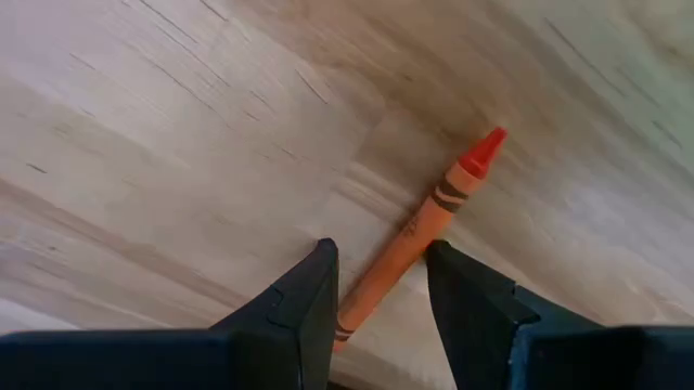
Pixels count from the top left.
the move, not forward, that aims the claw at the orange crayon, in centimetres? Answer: The move is 1.0 centimetres right and 1.2 centimetres up.
